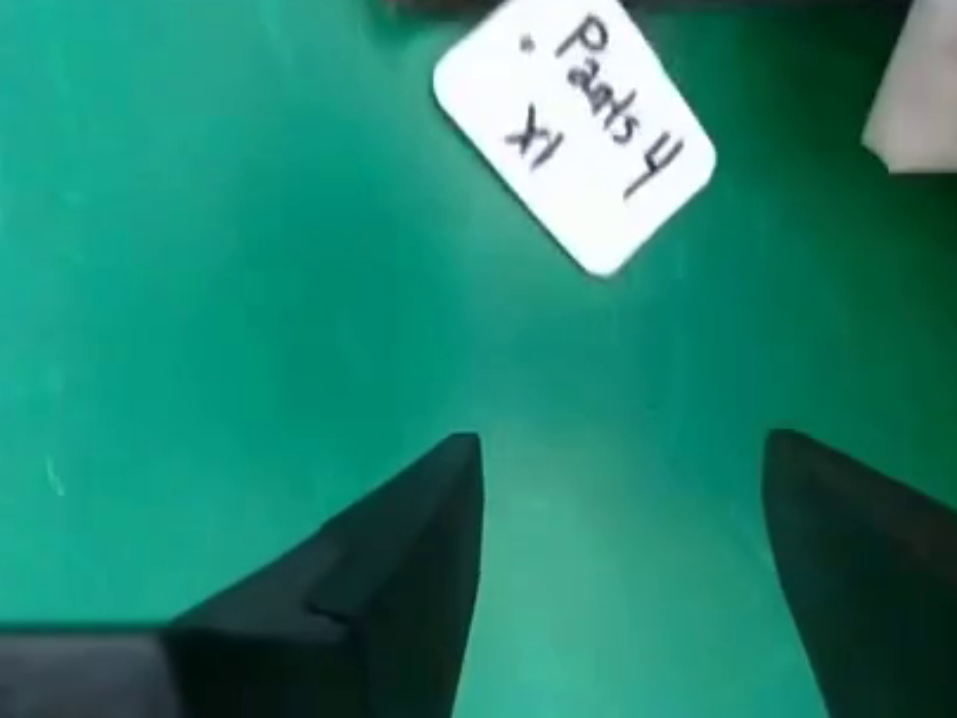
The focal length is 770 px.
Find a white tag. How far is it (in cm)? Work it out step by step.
Location: (560, 95)
Edges: (496, 10), (670, 214)
Span in the image = √((670 - 496)² + (214 - 10)²) = 268 px
Physical span ≈ 5.1 cm
Distance = focal length × physical span / span in the image = 770 × 5.1 / 268 = 14.7 cm
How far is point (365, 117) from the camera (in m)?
0.142
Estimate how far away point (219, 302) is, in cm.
14.2
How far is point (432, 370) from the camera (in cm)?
15.3
